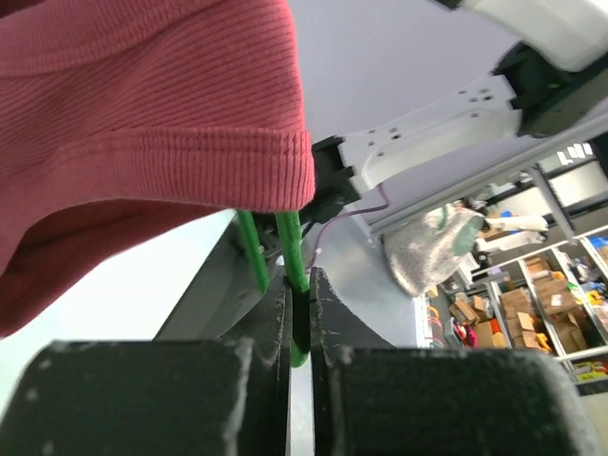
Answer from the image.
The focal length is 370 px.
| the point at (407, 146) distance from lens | 42.3 cm |
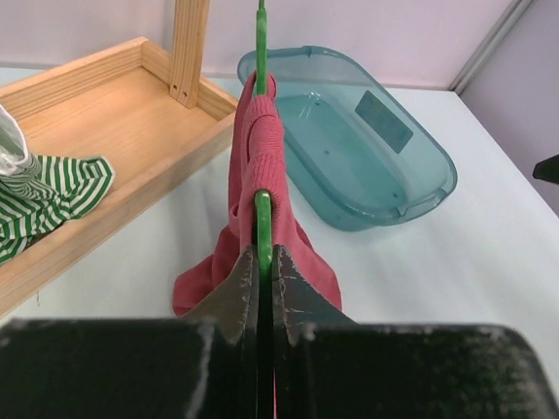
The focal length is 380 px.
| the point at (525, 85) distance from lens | 81.1 cm |
